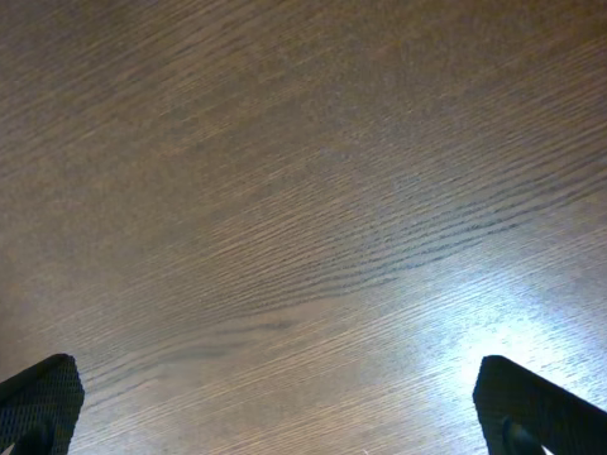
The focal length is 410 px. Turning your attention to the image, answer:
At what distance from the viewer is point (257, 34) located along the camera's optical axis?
0.782 ft

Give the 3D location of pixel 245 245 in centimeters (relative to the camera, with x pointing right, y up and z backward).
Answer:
(-3.8, -1.2, -26.6)

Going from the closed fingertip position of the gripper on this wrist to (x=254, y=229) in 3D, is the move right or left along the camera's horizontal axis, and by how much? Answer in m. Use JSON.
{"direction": "left", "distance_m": 0.025}

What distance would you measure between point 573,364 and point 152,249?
294 mm

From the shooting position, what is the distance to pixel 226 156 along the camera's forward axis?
0.831ft

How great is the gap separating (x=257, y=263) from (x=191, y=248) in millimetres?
44

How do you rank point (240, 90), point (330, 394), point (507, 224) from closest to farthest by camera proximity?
point (240, 90) < point (507, 224) < point (330, 394)

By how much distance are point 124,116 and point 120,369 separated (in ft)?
0.576

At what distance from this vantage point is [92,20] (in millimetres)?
234

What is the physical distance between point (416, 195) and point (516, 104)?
0.078 m

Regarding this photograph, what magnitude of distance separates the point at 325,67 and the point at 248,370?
0.206 metres

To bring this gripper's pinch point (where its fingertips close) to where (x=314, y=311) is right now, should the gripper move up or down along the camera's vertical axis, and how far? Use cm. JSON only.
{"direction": "down", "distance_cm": 2.2}

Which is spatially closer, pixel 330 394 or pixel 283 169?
pixel 283 169

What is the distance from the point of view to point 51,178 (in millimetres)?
254

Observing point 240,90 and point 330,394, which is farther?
point 330,394

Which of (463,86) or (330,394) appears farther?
(330,394)

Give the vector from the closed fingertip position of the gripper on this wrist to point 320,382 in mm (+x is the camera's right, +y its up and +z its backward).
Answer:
(18, -74, -194)

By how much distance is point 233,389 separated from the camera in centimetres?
28.9

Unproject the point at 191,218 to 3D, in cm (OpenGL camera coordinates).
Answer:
(-7.3, 0.6, -26.1)

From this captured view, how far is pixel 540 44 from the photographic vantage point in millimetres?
243

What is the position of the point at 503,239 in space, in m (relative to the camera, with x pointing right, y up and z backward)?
(0.126, -0.008, -0.268)

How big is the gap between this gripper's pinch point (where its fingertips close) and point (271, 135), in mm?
181

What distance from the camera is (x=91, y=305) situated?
10.75 inches

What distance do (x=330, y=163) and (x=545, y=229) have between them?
0.465 ft

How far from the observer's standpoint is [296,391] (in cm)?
28.9

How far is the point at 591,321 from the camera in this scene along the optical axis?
281mm

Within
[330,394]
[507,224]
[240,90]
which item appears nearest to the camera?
[240,90]
